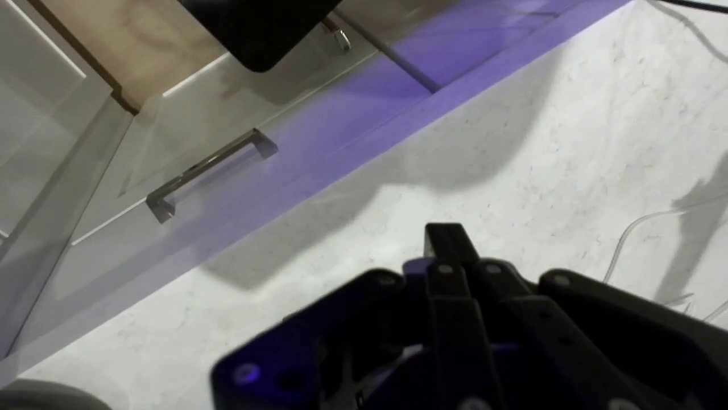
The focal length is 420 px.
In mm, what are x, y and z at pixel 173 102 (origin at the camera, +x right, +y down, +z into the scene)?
(-445, -238, 957)

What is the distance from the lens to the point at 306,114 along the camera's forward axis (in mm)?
484

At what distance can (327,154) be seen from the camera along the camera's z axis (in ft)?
1.23

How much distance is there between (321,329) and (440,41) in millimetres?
409

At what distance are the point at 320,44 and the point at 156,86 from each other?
0.68 metres

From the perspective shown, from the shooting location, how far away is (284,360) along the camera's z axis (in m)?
0.09

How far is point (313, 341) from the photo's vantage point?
0.09 metres

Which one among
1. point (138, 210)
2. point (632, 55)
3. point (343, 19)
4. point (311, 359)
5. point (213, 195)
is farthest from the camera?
point (343, 19)

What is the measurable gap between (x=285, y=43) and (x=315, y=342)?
39.9 centimetres

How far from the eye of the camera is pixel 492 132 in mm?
324

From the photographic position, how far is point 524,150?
13.46 inches

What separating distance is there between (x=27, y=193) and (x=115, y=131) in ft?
1.22

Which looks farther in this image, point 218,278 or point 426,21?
point 426,21

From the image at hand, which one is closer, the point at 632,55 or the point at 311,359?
the point at 311,359

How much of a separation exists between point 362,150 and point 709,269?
486 mm

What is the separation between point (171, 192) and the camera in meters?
0.44

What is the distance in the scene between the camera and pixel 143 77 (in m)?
1.13

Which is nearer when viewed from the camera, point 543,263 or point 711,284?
point 543,263

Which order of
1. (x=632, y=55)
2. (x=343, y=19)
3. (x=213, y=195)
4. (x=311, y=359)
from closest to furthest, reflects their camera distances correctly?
(x=311, y=359) < (x=632, y=55) < (x=213, y=195) < (x=343, y=19)

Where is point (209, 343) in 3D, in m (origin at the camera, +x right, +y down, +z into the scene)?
(-0.135, 0.117, 0.357)

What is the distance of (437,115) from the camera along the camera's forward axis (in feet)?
1.01

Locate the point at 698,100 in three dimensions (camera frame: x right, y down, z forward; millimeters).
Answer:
(280, -90, 355)

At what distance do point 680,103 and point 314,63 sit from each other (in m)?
0.45
